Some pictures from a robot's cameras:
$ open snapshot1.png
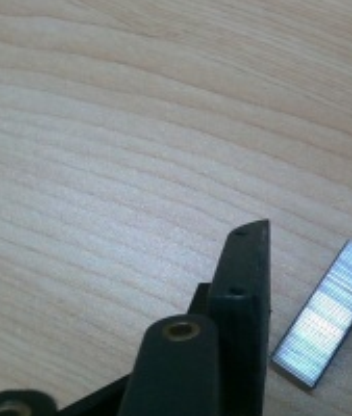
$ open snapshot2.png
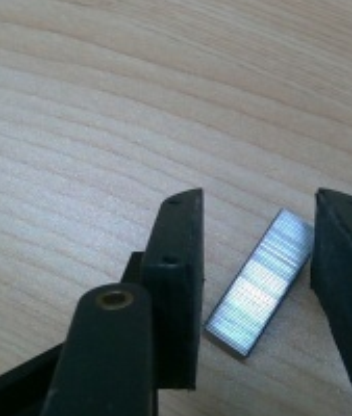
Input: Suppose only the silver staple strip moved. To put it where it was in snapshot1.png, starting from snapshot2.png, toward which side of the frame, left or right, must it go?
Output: right
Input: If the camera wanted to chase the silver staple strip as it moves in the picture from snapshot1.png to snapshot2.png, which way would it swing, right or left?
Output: left
